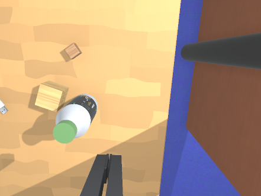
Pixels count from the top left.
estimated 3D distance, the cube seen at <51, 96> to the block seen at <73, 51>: 9 cm.
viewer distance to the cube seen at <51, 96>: 35 cm.
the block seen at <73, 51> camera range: 36 cm.
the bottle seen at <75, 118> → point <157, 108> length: 18 cm.
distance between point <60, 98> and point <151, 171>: 25 cm.
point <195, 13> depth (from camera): 106 cm.
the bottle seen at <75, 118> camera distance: 29 cm.
